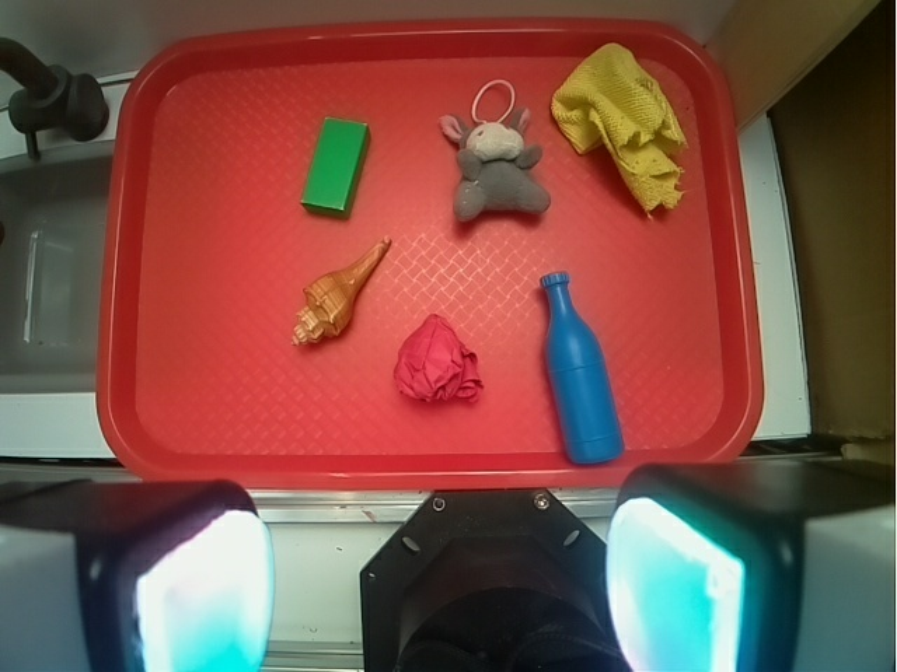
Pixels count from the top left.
Once the image is turned upside down by a half-turn rotation, is the blue bottle at 579,374 on the right or left of the red paper ball?
Left
Seen from the camera, does reaching the grey plush mouse from its right put the hand between the green block at 338,167 and the grey plush mouse?
No
Suppose the blue bottle at 579,374 stays put and the seashell gets nudged away from it. Seen from the camera, does the seashell slide right or left?
Left
Between the claim that the seashell is further left than the grey plush mouse and the claim that the grey plush mouse is further left than the seashell, which is mistaken, the first claim or the second claim?
The second claim
